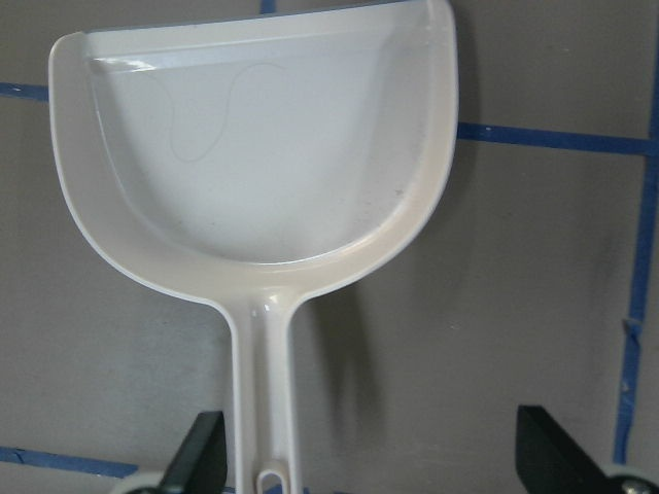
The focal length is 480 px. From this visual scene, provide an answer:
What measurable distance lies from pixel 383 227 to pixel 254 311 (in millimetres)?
87

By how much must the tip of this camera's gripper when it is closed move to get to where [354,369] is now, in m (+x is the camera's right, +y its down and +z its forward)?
(0.002, 0.016, 0.127)

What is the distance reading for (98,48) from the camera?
0.906 ft

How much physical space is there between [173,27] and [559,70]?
223 millimetres

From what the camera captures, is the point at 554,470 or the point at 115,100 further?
the point at 115,100

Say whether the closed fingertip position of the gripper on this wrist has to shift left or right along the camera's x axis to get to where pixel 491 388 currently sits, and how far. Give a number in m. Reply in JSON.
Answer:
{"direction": "right", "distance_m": 0.082}

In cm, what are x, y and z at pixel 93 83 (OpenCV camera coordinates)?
(-14.0, -9.6, 28.0)

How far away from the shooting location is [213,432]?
134 mm

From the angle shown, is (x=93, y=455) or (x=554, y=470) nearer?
(x=554, y=470)

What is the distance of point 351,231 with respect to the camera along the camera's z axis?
278 millimetres

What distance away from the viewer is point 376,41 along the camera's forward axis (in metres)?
0.268

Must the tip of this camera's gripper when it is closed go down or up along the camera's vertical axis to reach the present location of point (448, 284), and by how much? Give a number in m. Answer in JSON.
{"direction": "up", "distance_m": 0.036}

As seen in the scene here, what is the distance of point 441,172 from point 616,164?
10.3 cm

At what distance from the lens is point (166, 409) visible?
0.295 metres

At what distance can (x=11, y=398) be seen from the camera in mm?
301

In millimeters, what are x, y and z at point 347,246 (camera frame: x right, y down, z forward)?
(9, 0, 277)

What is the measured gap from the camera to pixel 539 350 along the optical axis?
0.279 metres

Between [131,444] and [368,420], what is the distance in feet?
0.485

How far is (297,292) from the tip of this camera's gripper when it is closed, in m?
0.100

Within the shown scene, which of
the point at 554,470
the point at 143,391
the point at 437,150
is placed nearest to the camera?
the point at 554,470

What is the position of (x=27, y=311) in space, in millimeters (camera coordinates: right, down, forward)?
(-191, 40, 299)

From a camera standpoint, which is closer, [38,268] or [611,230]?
[611,230]

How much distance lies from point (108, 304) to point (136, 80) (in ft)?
0.445

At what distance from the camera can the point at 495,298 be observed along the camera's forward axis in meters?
0.280

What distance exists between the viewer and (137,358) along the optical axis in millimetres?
295

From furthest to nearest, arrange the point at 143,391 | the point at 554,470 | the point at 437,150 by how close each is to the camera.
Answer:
the point at 143,391, the point at 437,150, the point at 554,470

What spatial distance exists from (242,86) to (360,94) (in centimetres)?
7.0
